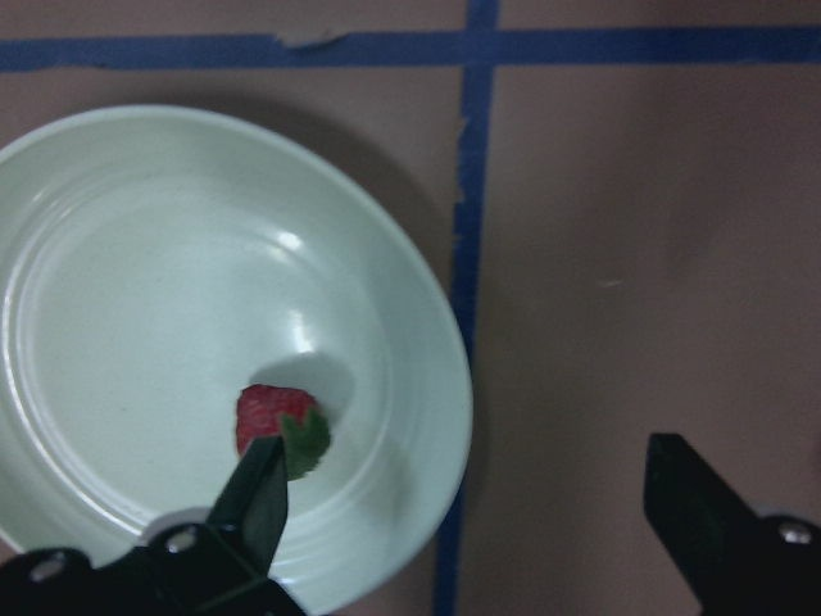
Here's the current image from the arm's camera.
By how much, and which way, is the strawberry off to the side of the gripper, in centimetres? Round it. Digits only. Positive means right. -6
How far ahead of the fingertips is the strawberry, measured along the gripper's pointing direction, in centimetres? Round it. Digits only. 4
